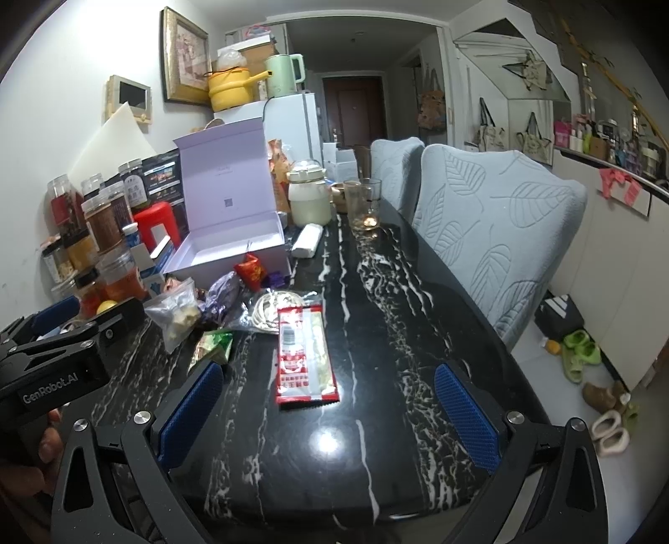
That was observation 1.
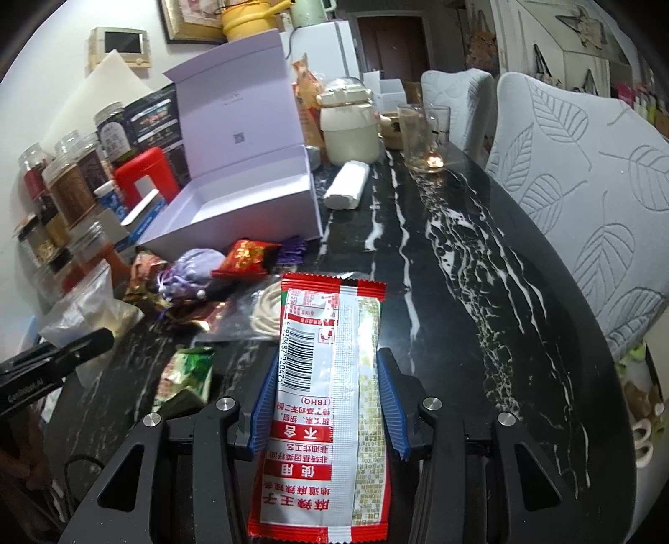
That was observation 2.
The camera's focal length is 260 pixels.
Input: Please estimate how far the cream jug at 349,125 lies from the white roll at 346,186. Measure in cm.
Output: 12.9 cm
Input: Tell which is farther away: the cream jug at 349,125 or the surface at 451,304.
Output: the cream jug at 349,125
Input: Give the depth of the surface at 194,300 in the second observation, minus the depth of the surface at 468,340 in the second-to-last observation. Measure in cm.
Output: -5.4 cm
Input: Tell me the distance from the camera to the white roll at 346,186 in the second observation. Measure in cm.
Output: 31.8 cm
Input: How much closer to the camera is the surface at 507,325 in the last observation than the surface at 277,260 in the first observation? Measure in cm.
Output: 25.7 cm
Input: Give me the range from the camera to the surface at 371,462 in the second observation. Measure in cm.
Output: 8.7 cm
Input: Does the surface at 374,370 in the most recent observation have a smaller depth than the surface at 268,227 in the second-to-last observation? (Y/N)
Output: Y
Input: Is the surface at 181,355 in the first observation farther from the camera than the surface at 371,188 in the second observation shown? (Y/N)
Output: N
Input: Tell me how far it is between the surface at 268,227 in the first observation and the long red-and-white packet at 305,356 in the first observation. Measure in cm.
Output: 41.1 cm
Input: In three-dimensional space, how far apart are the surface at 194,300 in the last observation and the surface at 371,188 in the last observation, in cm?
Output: 27.4 cm
